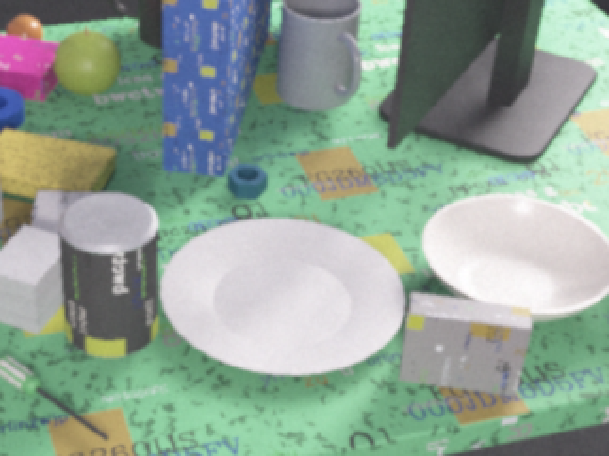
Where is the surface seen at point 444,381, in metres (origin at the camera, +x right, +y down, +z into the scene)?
(0.104, 0.116, 0.947)

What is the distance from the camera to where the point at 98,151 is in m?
1.13

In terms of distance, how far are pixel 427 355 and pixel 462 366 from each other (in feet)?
0.09

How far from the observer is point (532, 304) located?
1.03 meters

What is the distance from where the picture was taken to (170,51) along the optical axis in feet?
3.55

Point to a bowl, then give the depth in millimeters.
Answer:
[521, 255], 1083 millimeters

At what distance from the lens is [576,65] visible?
1.35 metres

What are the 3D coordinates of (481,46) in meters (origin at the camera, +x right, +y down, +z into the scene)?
(0.166, -0.172, 1.198)

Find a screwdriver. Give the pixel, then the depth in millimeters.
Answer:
(34, 387), 900 millimeters

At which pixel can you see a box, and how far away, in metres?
(219, 19), 1.059 metres

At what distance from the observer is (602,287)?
1.02m

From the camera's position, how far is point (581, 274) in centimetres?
105.2

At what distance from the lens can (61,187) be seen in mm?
1083

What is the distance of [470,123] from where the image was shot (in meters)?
1.24
